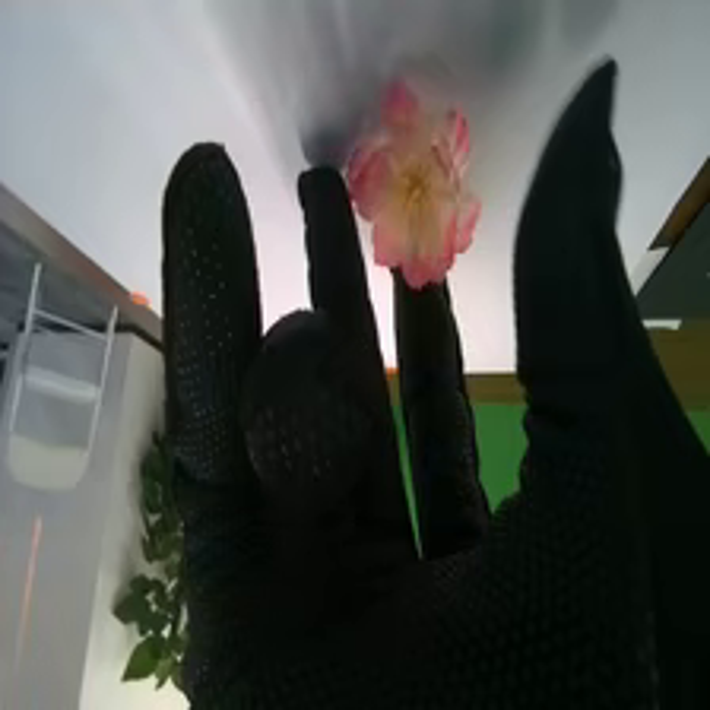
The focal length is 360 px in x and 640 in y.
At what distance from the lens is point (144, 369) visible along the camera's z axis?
2670 mm

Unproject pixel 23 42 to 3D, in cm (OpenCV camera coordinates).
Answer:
(-11.1, -5.8, 11.9)

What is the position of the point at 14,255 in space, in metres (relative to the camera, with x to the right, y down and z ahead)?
(-1.916, -0.306, 1.979)

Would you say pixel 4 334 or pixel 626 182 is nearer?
pixel 626 182

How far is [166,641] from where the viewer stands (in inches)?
104.04

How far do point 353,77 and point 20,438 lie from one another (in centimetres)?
317.0

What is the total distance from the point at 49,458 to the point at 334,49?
10.046ft

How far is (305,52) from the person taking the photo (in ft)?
0.359

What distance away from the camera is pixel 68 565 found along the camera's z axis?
2.344 metres

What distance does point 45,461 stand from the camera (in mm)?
2345

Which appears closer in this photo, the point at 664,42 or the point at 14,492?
the point at 664,42

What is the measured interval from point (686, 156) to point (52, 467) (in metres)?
3.117

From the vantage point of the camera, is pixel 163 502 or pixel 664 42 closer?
pixel 664 42

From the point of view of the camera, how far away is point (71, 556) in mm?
2356

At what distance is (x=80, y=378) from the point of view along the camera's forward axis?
239.3 centimetres

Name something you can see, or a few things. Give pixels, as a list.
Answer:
- pink flower (416, 188)

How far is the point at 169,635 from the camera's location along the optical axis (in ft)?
8.714

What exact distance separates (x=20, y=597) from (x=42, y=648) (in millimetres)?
259
